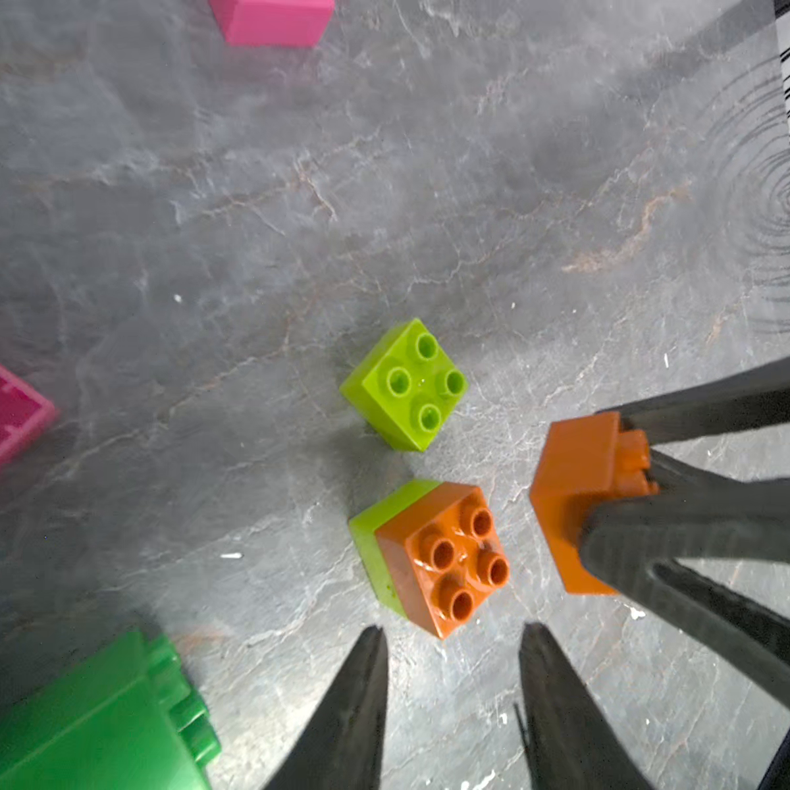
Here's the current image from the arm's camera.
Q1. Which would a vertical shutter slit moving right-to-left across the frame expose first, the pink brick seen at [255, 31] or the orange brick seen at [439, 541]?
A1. the orange brick

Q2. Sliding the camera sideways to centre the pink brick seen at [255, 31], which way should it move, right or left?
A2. left

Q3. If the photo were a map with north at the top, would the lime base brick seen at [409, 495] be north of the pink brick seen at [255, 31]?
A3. no

